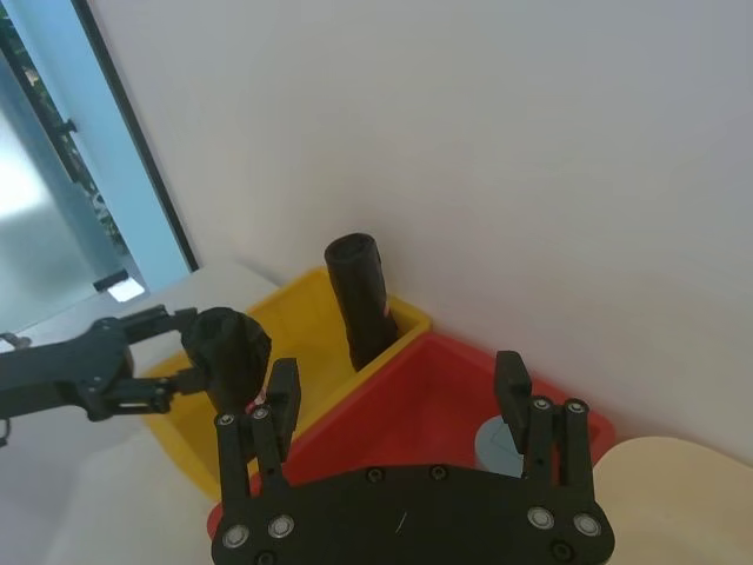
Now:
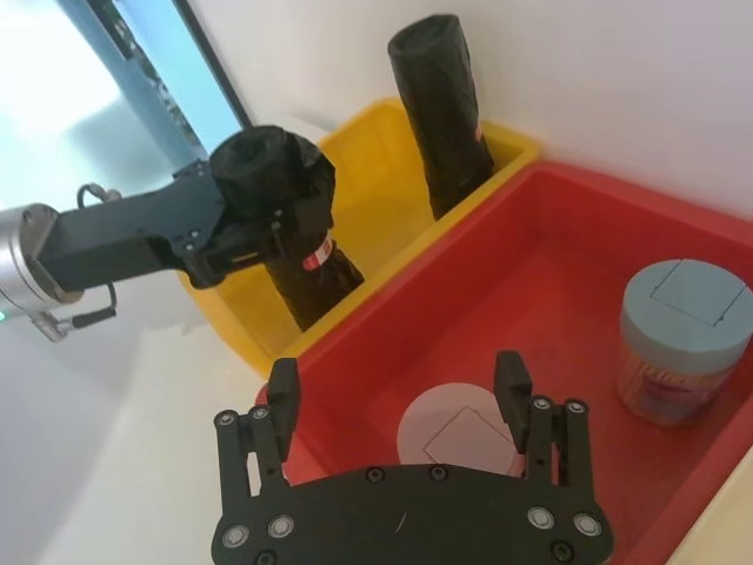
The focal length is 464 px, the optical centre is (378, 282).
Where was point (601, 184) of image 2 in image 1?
[469, 353]
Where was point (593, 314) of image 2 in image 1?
[467, 448]
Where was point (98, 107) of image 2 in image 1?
[24, 213]
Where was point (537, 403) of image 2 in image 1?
on the gripper
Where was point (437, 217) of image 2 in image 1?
[356, 369]
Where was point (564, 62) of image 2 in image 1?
[443, 271]
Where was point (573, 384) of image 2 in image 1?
hidden
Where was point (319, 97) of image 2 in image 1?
[262, 252]
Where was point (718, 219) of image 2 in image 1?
[538, 385]
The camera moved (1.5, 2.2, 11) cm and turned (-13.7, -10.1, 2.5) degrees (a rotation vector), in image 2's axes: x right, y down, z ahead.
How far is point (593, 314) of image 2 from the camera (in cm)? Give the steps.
Same point in image 1: (467, 448)
Lens distortion: small
With the camera's turn undone = (467, 448) rotated by (13.7, 10.1, -2.5) degrees = (553, 330)
Shift in x = 553 - 593 = -40 px
Pixels from centre = 553 - 378 = 175 px
Depth = (focal length · move right - pixels from centre · move ahead) / shift = (464 · 1.5 - 175 · 11) / (-40) = (696 - 1925) / (-40) = -1229 / (-40) = 30.7 cm
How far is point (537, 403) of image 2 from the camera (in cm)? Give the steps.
Same point in image 1: it moves with the camera, so can't triangulate
Depth by eye ≈ 15.1 cm
